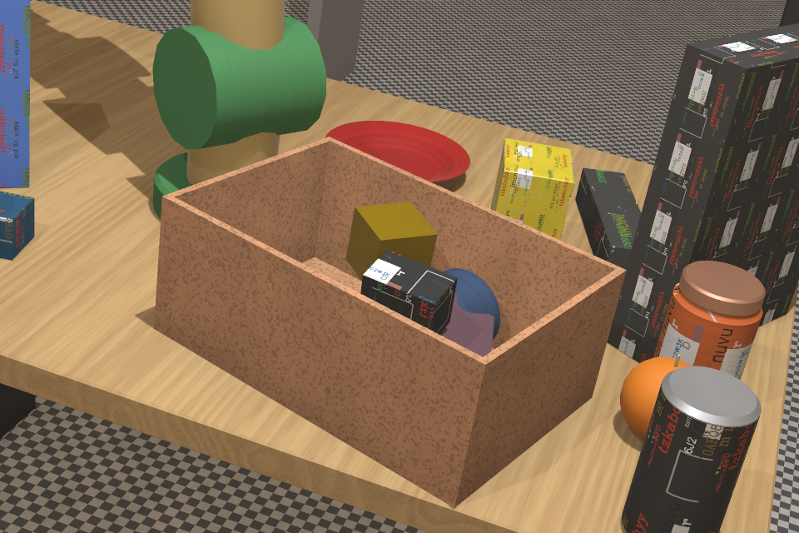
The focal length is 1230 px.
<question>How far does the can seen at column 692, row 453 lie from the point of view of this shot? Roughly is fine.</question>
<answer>around 80cm</answer>
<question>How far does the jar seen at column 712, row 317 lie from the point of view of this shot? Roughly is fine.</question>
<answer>around 96cm</answer>
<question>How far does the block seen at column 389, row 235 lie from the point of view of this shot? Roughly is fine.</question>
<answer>around 95cm</answer>
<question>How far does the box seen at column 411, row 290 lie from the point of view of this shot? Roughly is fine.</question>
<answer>around 90cm</answer>
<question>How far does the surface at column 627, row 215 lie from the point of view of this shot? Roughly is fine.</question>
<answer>around 123cm</answer>
